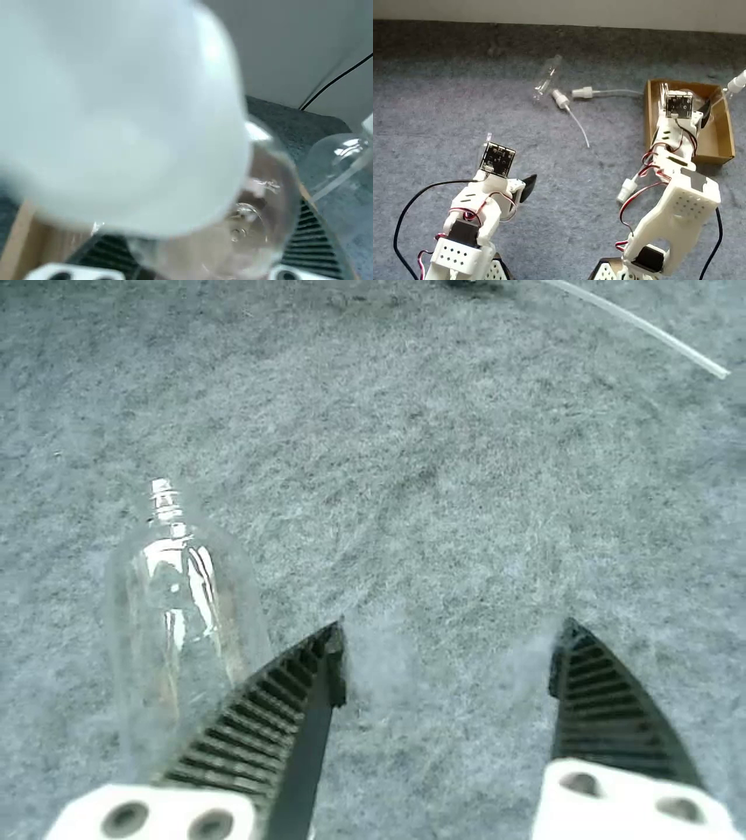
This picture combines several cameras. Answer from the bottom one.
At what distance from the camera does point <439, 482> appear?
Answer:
7.4 inches
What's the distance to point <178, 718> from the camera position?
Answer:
6.3 inches
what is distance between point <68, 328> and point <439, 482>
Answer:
7.2 inches
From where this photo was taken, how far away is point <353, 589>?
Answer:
6.8 inches
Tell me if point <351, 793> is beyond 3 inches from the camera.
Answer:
yes
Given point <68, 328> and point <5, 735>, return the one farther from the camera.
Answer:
point <68, 328>
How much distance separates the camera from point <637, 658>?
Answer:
6.2 inches
